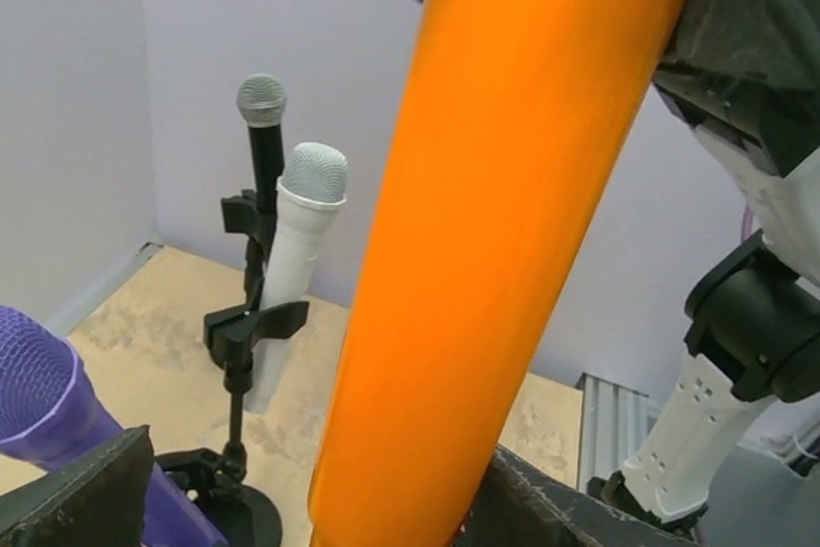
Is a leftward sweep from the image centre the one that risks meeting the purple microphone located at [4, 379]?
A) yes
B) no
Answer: A
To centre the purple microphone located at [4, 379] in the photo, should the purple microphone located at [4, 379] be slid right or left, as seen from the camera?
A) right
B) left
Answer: A
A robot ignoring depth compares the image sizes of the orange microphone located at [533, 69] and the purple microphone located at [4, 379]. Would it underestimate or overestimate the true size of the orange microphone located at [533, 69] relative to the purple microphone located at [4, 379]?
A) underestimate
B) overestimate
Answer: B
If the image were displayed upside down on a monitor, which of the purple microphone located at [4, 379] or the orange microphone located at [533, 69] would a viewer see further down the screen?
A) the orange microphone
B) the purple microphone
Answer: A
